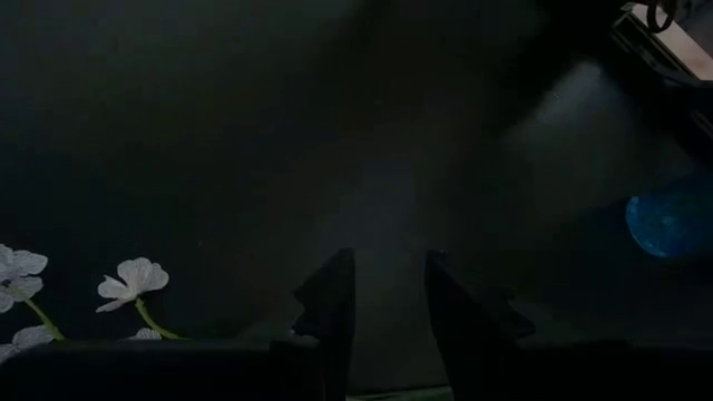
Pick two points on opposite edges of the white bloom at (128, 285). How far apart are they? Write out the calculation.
Physical size: about 2.1 cm
Edges: (119, 265), (135, 299)
Size in the image = sqrt((135 - 119)^2 + (299 - 265)^2) = 38 px
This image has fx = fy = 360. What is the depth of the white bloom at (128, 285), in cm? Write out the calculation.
Distance = focal length * physical size / size in the image = 360 * 2.1 / 38 = 19.9 cm
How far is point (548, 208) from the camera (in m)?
0.32
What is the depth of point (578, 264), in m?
0.31
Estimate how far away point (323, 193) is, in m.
0.26
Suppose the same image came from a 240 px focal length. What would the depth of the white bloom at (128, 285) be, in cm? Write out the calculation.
Distance = focal length * physical size / size in the image = 240 * 2.1 / 38 = 13.3 cm
